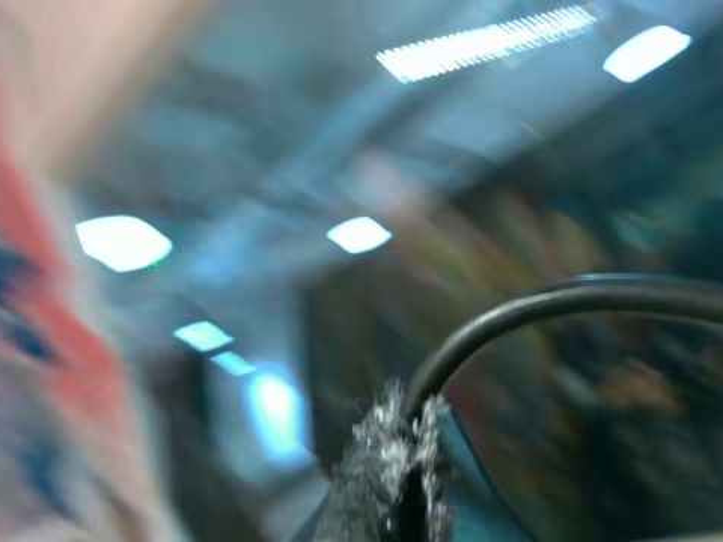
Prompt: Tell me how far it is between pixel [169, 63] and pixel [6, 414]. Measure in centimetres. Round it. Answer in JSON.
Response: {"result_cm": 67}

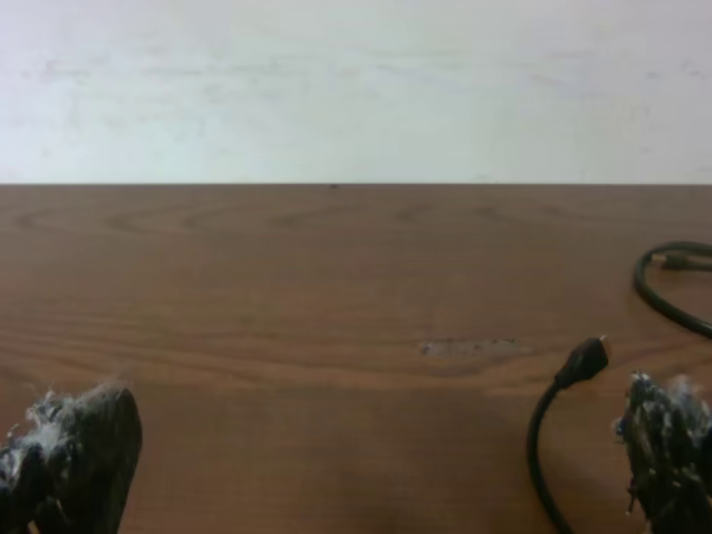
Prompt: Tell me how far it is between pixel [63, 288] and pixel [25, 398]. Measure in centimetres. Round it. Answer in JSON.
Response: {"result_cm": 14}

